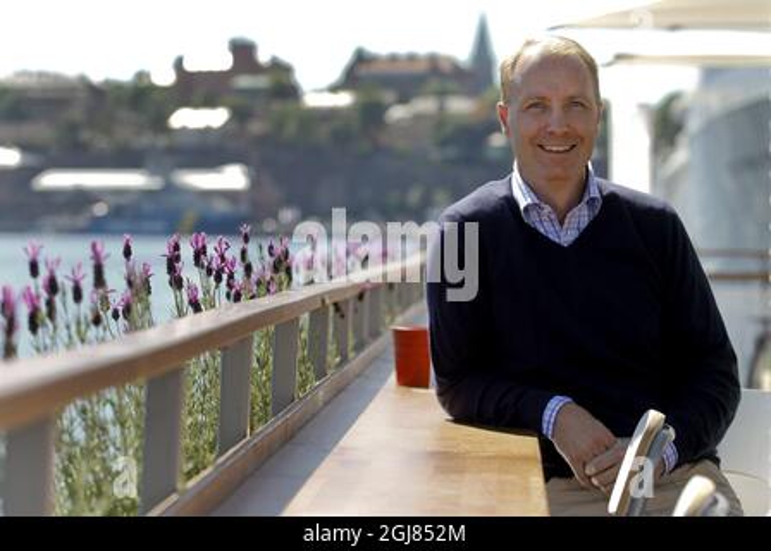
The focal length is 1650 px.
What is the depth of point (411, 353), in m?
3.076
